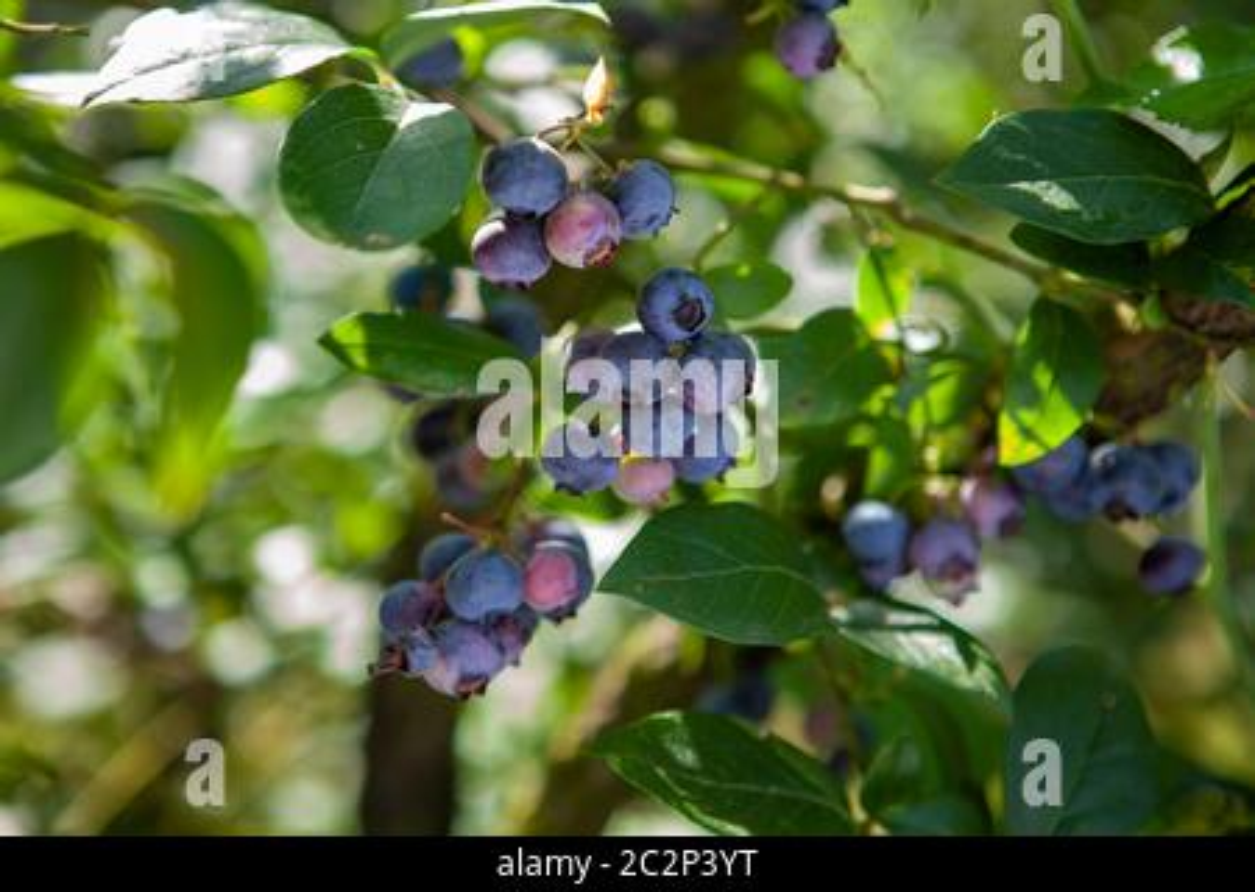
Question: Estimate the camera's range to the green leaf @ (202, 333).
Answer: 18.9 in

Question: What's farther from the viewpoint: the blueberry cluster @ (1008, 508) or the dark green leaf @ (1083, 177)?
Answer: The blueberry cluster

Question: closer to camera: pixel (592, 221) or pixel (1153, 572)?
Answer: Pixel (592, 221)

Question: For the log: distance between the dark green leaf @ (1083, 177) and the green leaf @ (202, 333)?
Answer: 6.0 in

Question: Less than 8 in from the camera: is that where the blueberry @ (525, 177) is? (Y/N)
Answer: N

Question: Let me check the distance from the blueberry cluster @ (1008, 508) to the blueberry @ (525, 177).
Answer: 5.4 in

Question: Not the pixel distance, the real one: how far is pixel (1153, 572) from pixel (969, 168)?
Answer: 5.0 in

